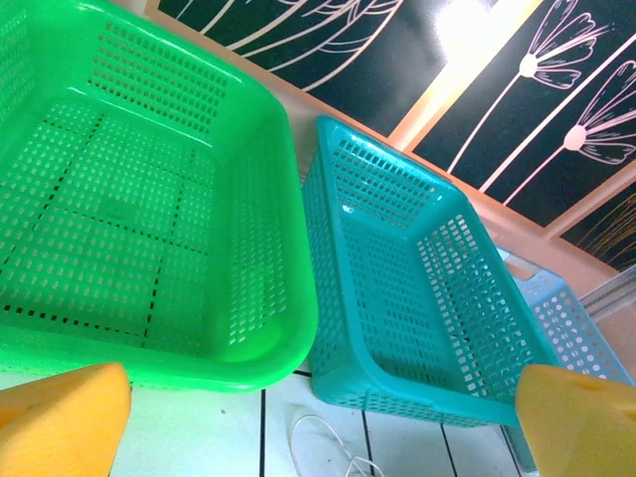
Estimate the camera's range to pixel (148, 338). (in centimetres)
28.7 cm
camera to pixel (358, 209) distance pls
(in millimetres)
559 mm
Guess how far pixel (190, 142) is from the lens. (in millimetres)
457 mm
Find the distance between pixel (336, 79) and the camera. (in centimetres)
47.0 cm
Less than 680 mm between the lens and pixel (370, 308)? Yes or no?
yes
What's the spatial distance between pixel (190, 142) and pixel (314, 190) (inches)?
6.2 in
